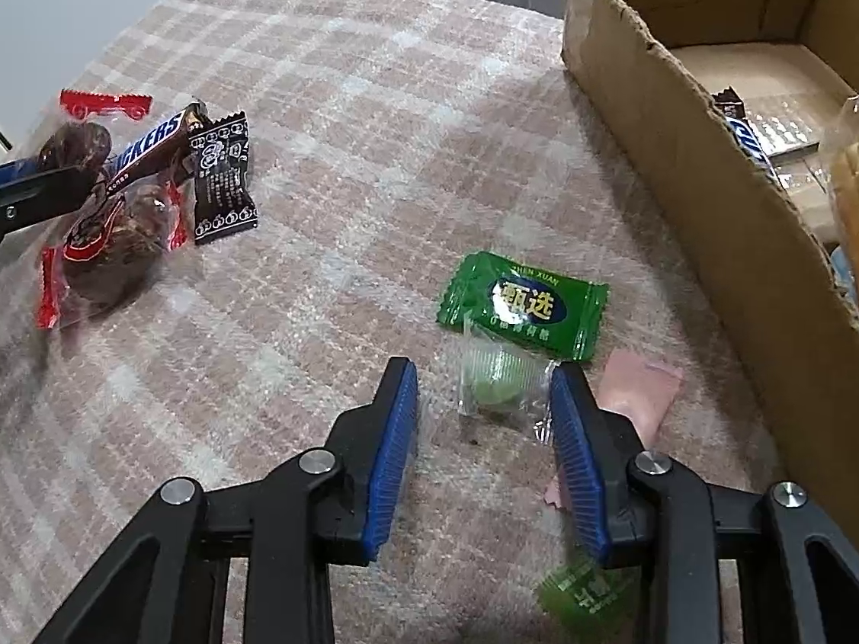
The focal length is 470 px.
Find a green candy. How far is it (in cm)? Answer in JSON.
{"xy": [536, 307], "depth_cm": 13.1}
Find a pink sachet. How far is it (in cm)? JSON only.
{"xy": [638, 386], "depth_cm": 12.0}
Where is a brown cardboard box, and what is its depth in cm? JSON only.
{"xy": [668, 8], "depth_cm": 17.8}
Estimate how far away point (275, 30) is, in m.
0.224
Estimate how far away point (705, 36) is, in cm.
19.5
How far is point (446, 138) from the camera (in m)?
0.173
